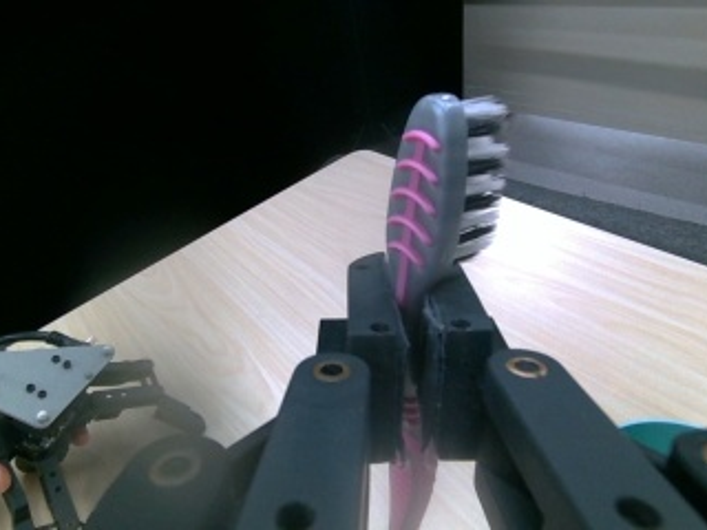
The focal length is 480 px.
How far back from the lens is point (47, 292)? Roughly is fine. It's 96 centimetres away.
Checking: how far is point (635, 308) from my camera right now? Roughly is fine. About 39 centimetres from the camera.
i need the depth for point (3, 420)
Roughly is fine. Around 29 centimetres.
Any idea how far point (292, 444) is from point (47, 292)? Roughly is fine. Just about 108 centimetres.
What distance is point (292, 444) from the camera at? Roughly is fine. Looks like 6 centimetres.
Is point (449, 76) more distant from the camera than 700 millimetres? yes
